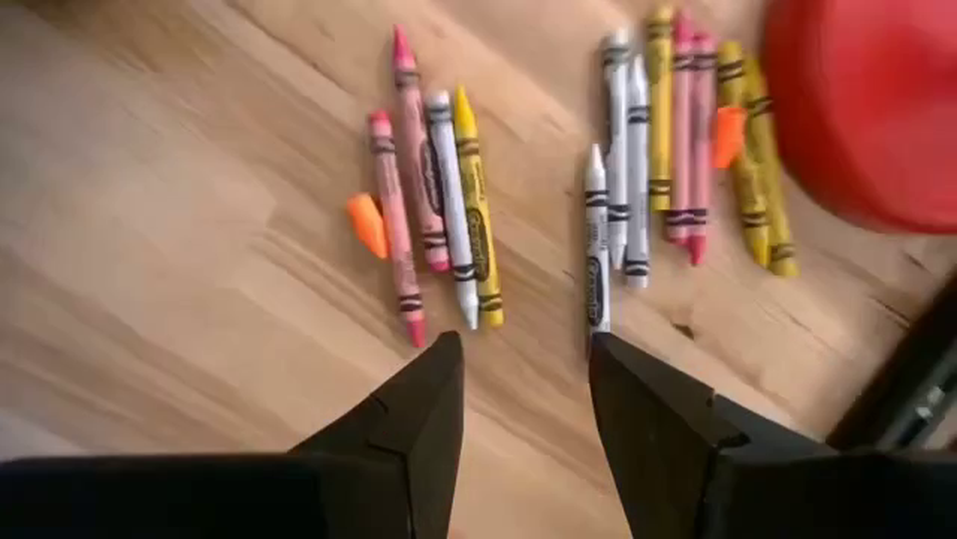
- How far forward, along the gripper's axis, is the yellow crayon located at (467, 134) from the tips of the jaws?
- 9.6cm
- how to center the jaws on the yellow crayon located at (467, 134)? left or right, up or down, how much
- 1.9cm left, 3.9cm up
